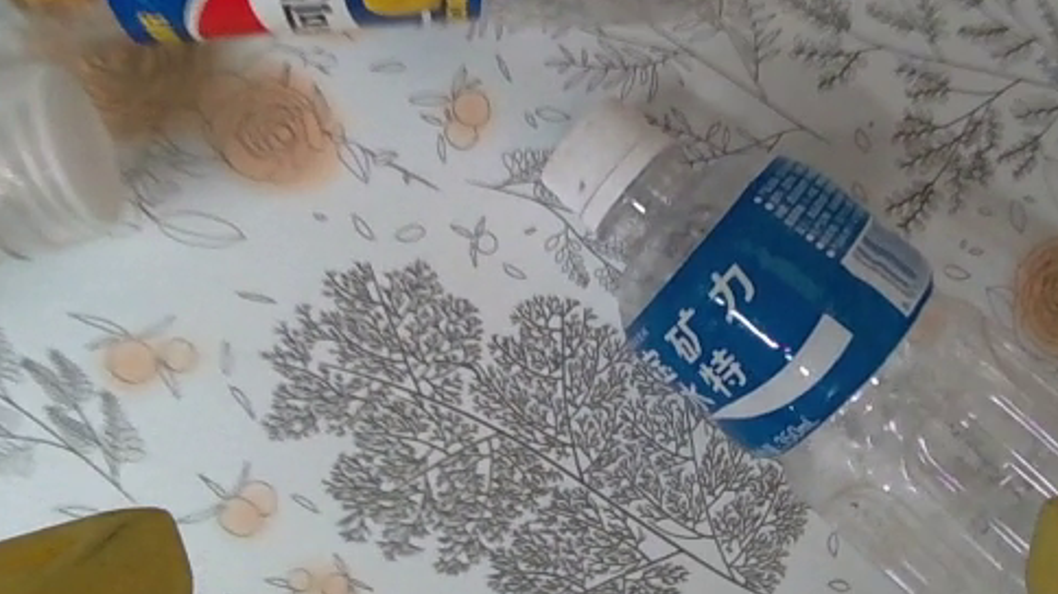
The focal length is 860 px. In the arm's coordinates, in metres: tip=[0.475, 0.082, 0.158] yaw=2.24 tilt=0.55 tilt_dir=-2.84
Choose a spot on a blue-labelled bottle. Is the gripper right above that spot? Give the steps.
Blue-labelled bottle: pixel (794, 317)
Where the gripper would land: (490, 390)
Error right in the picture ≈ 0.060 m
Error up in the picture ≈ 0.020 m
Picture right, in the arm's axes = (cos(yaw), sin(yaw)) = (cos(2.24), sin(2.24)) = (-0.620, 0.784)
Picture up, in the arm's axes = (-sin(yaw), cos(yaw)) = (-0.784, -0.620)
Move = error right × picture right + error up × picture up = 0.060 × (-0.620, 0.784) + 0.020 × (-0.784, -0.620) = (-0.053, 0.035) m
Target = tip + move = (0.475, 0.082) + (-0.053, 0.035) = (0.422, 0.117) m
Length of the move = √((-0.053)² + 0.035²) = 0.064 m
Lined up (within 0.02 m)? 0.064 ≥ 0.02, so no
